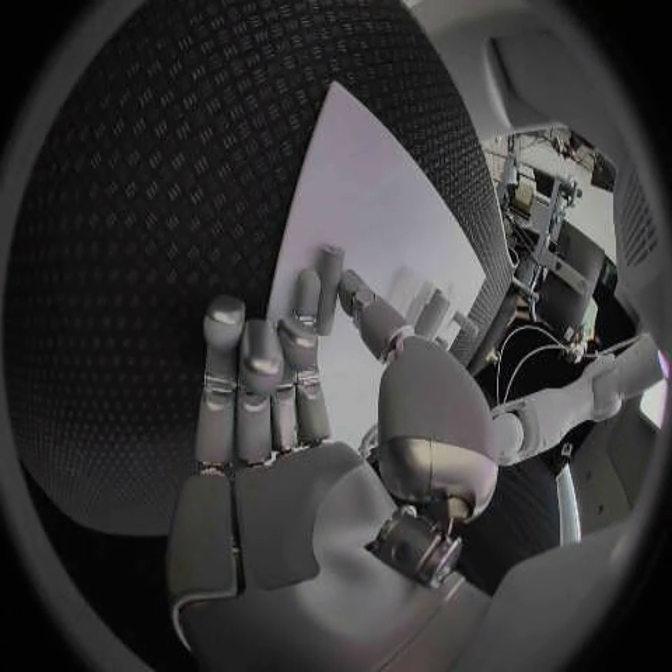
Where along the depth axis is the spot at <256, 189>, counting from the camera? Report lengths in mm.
Roughly 84 millimetres.
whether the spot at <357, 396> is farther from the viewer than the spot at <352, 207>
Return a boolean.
True
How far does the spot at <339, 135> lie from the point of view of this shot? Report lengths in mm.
Roughly 86 millimetres.
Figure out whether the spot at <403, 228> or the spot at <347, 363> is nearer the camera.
The spot at <403, 228>.
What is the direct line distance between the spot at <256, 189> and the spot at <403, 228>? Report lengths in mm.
Roughly 117 millimetres.
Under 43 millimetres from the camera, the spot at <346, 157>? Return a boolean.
False
